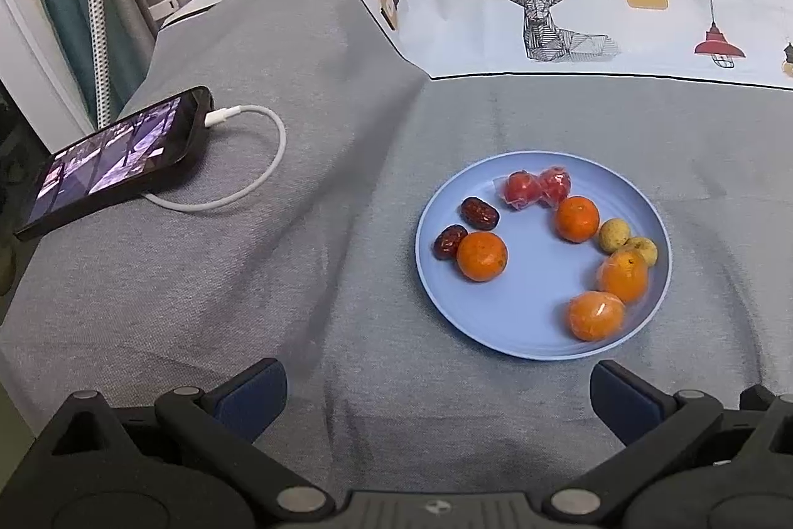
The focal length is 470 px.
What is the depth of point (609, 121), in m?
0.465
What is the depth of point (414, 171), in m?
0.435
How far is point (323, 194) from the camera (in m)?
0.310
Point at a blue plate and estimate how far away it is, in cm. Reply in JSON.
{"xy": [515, 314], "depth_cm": 33.8}
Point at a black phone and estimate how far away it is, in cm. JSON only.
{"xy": [149, 149], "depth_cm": 22.9}
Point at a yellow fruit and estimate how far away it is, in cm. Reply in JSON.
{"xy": [613, 235], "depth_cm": 35.0}
